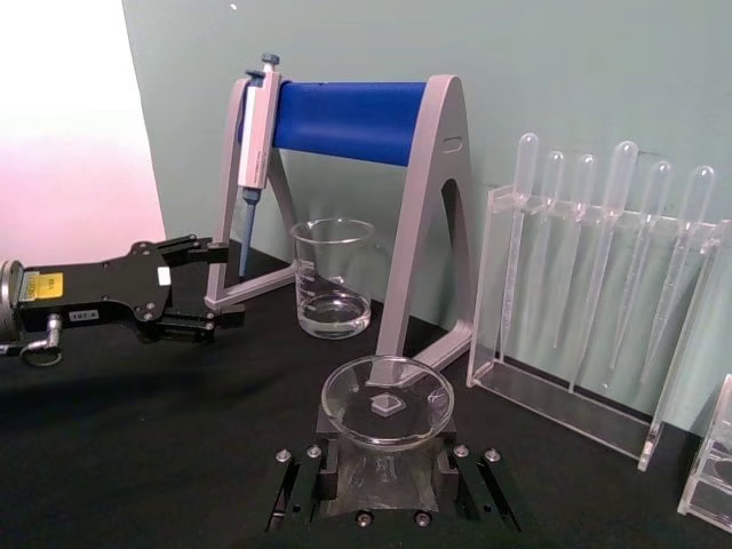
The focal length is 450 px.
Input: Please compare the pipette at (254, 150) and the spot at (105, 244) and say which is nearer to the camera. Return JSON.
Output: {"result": "pipette at (254, 150)"}
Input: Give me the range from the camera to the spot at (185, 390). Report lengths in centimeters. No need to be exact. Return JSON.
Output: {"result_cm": 42}
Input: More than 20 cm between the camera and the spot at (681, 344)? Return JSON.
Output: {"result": true}
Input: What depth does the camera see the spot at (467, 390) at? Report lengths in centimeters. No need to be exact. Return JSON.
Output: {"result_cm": 42}
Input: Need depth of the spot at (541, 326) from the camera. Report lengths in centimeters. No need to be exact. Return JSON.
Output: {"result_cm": 44}
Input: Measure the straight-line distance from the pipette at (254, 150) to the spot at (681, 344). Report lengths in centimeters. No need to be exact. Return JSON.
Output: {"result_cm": 42}
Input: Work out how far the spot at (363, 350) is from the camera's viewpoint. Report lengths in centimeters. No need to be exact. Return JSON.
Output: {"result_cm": 48}
